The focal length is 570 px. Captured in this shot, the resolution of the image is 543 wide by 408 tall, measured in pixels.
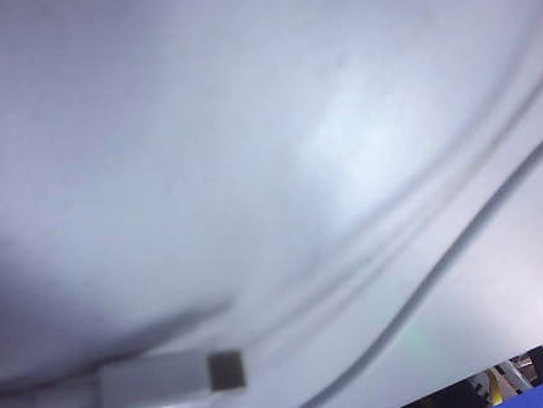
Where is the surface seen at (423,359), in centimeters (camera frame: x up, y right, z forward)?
(-5.2, 5.1, 18.6)

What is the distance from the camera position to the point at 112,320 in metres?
0.093

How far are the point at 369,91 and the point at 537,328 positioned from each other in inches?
7.40

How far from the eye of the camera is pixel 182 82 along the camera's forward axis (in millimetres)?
70

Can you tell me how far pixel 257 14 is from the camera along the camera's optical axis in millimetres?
69

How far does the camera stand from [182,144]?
0.076m

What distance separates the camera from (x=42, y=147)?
6.7 cm

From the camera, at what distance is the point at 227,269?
9.9 cm

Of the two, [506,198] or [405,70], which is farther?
[506,198]

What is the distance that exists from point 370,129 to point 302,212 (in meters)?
0.018

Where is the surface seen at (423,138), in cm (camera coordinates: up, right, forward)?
(1.2, 2.7, 10.2)

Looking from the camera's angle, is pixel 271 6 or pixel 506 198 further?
pixel 506 198

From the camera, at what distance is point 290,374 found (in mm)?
141

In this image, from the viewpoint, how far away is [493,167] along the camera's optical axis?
0.121 metres

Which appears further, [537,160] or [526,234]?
[526,234]

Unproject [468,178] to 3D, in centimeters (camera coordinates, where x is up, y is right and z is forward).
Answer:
(0.5, 4.2, 11.9)

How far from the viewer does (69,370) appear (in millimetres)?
97

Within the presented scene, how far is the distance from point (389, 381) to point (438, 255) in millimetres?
64

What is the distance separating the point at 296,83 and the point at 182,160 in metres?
0.019

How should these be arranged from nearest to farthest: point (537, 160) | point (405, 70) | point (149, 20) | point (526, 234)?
point (149, 20) → point (405, 70) → point (537, 160) → point (526, 234)

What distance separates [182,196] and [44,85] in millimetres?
26

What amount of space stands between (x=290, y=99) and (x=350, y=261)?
0.160 feet

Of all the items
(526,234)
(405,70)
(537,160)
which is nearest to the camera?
(405,70)
